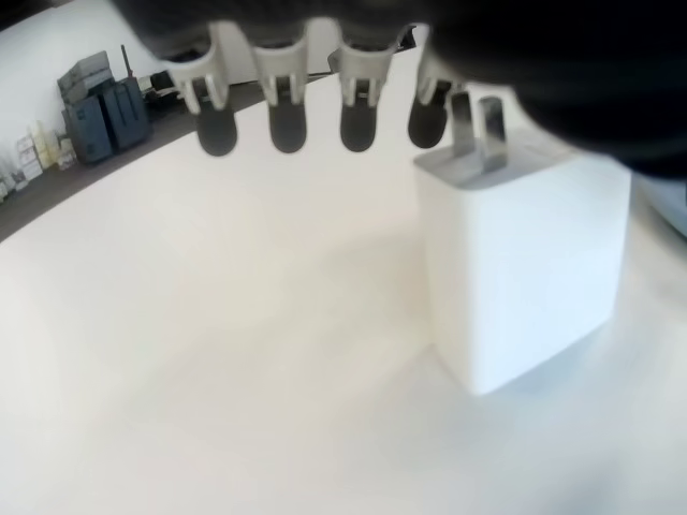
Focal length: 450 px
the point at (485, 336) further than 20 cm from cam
No.
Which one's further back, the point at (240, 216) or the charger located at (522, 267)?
The farther one is the point at (240, 216).
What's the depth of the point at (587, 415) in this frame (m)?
About 0.099 m.
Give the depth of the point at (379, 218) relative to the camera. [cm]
It's about 21.8 cm away.
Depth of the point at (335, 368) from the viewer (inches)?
Maybe 5.5 in.
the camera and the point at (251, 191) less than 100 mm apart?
No.
